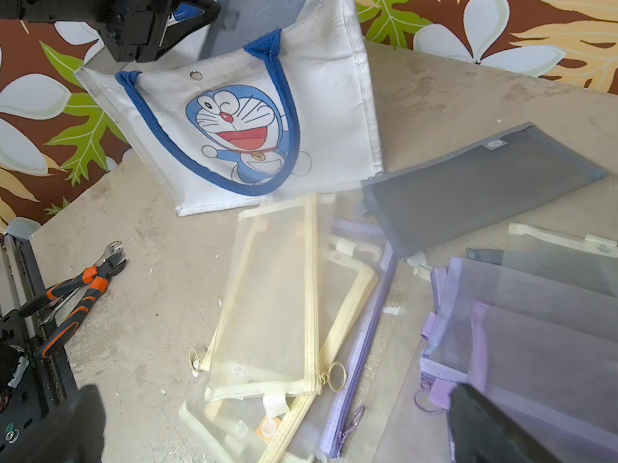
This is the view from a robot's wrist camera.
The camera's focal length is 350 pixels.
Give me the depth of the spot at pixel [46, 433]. 7.2 cm
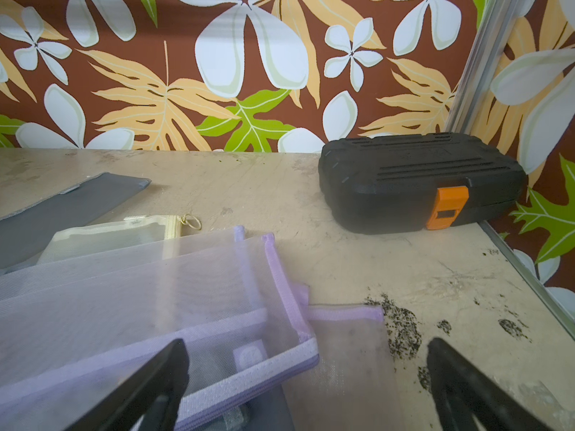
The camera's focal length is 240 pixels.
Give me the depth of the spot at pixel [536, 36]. 29.8 cm
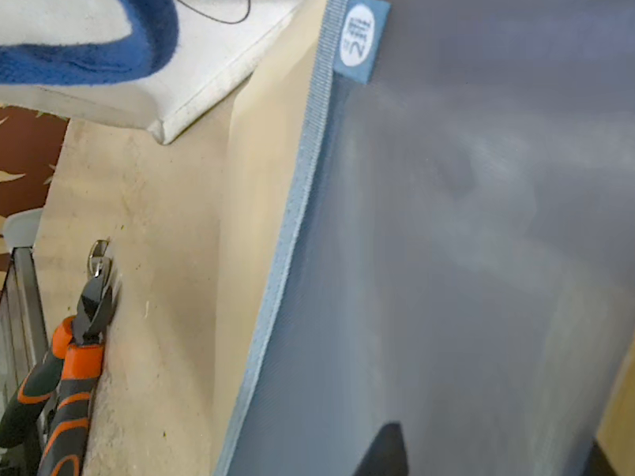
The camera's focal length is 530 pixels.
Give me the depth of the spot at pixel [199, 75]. 29.8 cm
